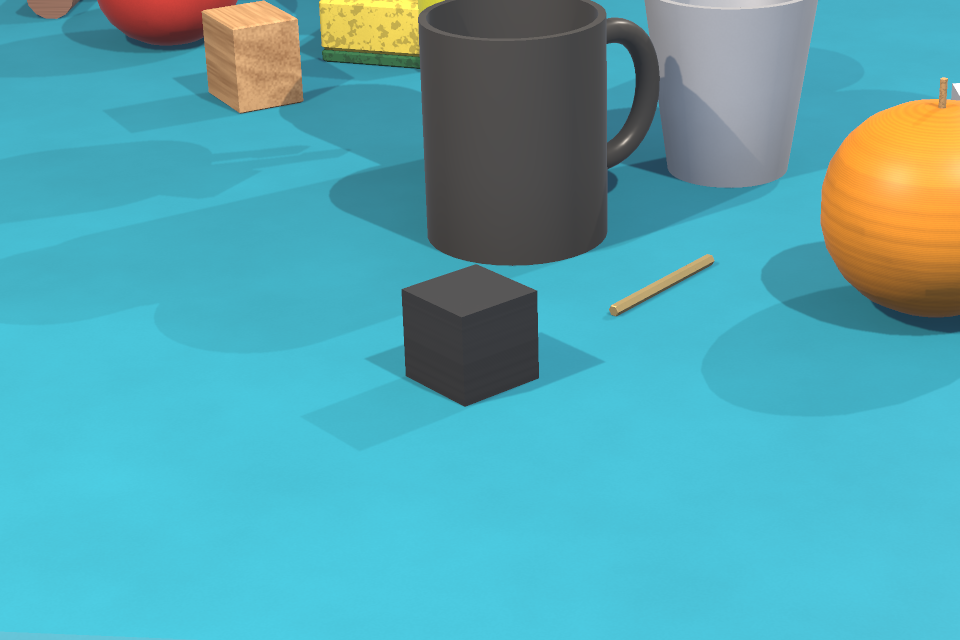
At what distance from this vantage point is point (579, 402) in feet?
2.118

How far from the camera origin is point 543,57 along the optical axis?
2.373 ft

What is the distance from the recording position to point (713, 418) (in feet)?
2.074

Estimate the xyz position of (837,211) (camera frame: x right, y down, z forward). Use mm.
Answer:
(122, -37, 680)

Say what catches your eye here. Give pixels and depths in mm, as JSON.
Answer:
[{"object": "block", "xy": [252, 56], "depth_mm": 929}, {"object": "cube", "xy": [470, 334], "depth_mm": 637}]

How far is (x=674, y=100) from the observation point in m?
0.818

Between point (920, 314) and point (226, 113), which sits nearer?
point (920, 314)

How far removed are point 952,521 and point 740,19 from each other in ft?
0.924

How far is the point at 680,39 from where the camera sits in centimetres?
80.0

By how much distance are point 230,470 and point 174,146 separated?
0.318m

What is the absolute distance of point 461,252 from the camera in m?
0.760

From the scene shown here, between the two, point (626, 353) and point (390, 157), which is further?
point (390, 157)

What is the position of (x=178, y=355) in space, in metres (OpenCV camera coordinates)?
(-0.104, 0.012, 0.689)

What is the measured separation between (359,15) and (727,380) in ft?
1.325

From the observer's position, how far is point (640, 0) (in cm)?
110.4

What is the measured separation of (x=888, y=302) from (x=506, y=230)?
0.148 meters

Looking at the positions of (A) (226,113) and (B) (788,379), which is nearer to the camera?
(B) (788,379)

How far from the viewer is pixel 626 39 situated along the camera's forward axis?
784 mm
